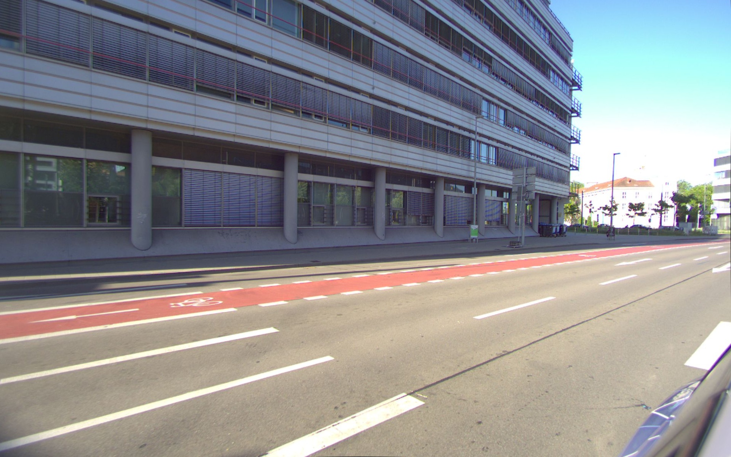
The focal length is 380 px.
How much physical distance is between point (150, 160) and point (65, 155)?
91.7 inches

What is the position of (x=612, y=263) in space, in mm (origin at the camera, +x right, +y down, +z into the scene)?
(9731, 1476, 14619)

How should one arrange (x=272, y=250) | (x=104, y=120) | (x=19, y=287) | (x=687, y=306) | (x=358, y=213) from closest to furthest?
(x=687, y=306) → (x=19, y=287) → (x=104, y=120) → (x=272, y=250) → (x=358, y=213)

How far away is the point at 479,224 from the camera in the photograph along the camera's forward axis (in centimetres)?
2959

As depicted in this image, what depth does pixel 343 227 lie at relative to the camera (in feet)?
64.6

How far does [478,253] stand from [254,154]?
40.3 ft

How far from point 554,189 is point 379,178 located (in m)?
27.0

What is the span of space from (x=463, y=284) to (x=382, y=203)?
11723 millimetres

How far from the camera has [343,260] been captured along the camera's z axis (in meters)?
14.9

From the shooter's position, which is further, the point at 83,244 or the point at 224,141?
the point at 224,141

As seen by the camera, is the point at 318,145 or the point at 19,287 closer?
the point at 19,287

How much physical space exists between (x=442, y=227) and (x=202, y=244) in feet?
52.1

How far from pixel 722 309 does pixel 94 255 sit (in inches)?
613

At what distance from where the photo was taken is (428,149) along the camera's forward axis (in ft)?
75.6

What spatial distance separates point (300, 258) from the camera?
14.6 meters

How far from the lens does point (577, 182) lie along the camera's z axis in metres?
46.3

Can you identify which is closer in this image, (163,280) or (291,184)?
(163,280)

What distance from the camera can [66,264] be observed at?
1137 centimetres

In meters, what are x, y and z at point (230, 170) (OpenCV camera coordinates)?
(-5.30, -2.12, 15.45)

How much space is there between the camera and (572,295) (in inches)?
316

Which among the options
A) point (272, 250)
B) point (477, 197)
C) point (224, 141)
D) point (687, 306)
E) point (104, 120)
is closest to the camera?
point (687, 306)

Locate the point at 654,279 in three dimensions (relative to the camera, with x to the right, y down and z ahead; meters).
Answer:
(8.13, 1.46, 10.44)

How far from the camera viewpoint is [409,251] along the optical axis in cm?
1849
